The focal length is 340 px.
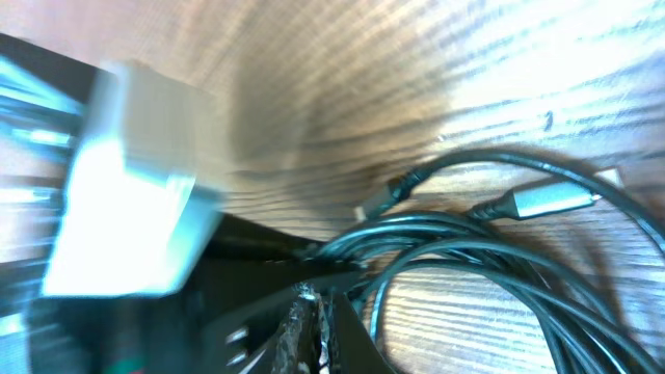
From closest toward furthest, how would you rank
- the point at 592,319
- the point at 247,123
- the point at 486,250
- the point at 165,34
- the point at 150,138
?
the point at 150,138 → the point at 592,319 → the point at 486,250 → the point at 247,123 → the point at 165,34

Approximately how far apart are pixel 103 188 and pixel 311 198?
0.135 m

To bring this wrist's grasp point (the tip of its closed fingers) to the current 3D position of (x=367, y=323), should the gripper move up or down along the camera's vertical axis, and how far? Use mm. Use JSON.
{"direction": "down", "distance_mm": 41}

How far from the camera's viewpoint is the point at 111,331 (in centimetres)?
9.4

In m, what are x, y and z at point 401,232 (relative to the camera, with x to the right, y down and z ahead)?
(0.029, 0.019, 0.138)

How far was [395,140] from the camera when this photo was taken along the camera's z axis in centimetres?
14.6

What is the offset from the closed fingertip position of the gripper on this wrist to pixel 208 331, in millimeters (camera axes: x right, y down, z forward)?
(-37, 10, 7)

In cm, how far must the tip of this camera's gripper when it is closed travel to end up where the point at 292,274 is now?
3.9

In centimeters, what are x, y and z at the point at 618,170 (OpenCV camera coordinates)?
(8.5, -0.4, 9.8)

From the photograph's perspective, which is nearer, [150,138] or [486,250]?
[150,138]

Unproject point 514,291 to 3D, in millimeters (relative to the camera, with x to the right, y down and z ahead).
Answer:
(67, 38, 120)

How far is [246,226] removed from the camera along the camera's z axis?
0.136 m

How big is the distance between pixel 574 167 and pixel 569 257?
30mm

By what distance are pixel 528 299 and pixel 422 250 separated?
0.128 feet

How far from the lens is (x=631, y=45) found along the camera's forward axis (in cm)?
9.0

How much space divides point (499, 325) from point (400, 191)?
0.217ft

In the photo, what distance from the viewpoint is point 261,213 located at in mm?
230

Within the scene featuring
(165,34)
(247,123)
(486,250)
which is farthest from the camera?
(165,34)

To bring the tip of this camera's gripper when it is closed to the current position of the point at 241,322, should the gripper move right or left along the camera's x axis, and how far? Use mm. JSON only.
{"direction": "left", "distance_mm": 30}

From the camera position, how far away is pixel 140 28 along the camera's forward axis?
0.298 m

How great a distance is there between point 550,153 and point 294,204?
0.134m

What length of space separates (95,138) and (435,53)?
113mm

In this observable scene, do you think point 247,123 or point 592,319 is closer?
point 592,319

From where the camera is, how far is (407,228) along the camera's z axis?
135 millimetres

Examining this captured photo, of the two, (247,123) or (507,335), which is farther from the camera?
(247,123)

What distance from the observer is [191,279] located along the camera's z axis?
0.352 feet

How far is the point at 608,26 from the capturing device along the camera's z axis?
0.092 meters
